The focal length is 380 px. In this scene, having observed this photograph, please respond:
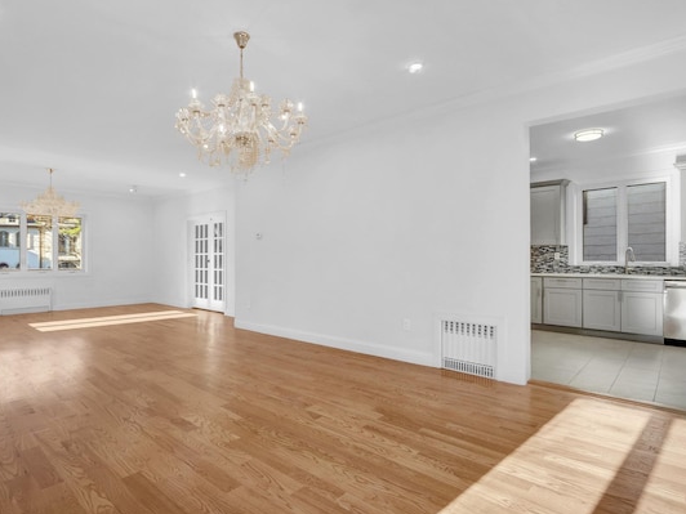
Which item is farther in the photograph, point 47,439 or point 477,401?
point 477,401

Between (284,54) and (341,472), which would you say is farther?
(284,54)

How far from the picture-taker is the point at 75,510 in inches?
67.8

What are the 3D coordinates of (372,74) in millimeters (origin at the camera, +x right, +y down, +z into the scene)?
(250, -1602, 3336)

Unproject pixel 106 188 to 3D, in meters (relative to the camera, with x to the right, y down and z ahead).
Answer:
(-5.32, -1.53, 8.37)

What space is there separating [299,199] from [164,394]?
10.2ft

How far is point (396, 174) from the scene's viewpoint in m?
4.39

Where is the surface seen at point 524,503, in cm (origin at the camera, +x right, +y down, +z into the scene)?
(87, 118, 184)

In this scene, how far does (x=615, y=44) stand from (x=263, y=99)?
2674mm

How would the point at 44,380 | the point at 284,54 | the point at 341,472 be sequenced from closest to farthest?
the point at 341,472 < the point at 284,54 < the point at 44,380

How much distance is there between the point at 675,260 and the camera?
5634 millimetres

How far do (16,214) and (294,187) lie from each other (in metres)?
6.71

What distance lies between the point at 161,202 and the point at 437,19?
350 inches

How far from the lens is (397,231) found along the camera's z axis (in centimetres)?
436

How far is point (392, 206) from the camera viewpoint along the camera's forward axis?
441cm

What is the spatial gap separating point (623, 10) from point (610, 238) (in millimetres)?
4663

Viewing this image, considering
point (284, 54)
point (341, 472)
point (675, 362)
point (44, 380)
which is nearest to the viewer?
point (341, 472)

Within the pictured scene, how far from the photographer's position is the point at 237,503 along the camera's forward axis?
1.81 m

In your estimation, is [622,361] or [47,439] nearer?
[47,439]

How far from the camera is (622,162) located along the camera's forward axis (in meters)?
5.97

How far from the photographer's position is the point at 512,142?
3.62 metres

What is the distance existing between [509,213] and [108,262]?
9205 mm

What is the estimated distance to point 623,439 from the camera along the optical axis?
8.19ft
